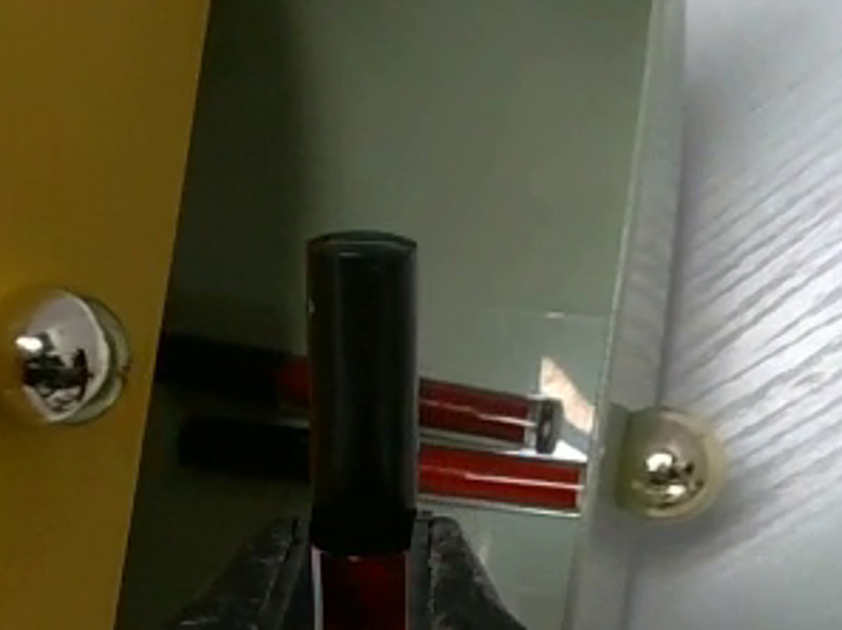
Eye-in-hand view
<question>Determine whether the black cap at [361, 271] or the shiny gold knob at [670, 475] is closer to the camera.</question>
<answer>black cap</answer>
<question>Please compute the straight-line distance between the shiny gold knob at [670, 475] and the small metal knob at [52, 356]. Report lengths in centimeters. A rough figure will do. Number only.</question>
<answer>11</answer>
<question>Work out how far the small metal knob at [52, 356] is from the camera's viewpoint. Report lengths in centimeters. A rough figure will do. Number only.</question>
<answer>17</answer>
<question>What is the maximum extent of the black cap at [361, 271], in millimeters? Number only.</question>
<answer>38</answer>
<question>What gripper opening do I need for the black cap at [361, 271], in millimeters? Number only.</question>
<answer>12</answer>
